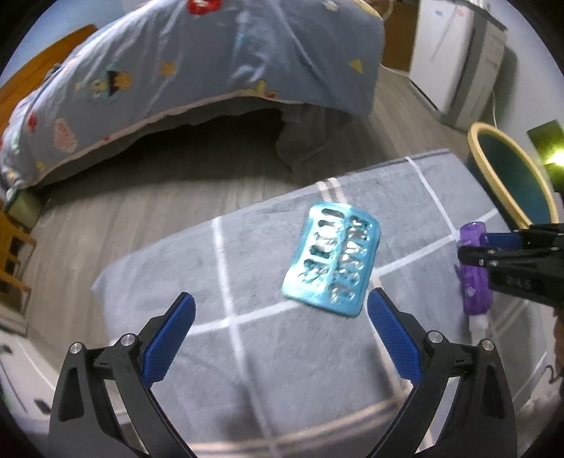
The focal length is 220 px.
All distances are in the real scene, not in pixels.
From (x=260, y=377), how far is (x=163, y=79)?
0.557m

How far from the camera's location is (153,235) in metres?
0.491

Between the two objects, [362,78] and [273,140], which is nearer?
[362,78]

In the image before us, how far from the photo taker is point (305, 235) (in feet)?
0.641

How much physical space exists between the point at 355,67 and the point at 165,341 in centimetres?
47.8

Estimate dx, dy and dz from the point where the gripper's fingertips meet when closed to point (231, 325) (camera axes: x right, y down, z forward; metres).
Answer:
(-0.043, 0.044, 0.039)

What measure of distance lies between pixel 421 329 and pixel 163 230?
1.833 feet

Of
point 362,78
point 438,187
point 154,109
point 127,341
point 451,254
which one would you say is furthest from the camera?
point 154,109

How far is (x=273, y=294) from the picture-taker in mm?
180

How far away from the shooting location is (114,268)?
7.84 inches

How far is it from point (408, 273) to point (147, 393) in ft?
0.681

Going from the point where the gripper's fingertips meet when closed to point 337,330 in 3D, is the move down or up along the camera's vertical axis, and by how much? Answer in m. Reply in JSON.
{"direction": "down", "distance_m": 0.046}

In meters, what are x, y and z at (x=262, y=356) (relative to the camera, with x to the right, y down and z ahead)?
(-0.016, 0.101, 0.156)

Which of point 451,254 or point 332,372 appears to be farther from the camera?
point 451,254

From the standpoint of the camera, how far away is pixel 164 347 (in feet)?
0.229

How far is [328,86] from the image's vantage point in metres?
0.350

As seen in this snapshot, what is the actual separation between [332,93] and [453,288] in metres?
0.397

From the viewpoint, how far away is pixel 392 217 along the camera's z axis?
20.3 cm

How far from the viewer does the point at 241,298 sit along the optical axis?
18.0 centimetres

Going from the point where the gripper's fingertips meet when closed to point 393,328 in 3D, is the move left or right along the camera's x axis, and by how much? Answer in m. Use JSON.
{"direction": "right", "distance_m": 0.048}

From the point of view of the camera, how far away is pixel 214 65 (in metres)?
0.327

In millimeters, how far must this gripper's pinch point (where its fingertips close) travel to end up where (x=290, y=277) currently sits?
50

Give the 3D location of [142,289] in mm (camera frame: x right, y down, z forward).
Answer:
(-146, 60, 187)

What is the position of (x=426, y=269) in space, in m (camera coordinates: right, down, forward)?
(0.140, 0.036, 0.174)

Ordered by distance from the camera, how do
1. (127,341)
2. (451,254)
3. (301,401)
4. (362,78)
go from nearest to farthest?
(127,341)
(301,401)
(451,254)
(362,78)

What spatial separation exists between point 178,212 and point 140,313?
0.387 metres
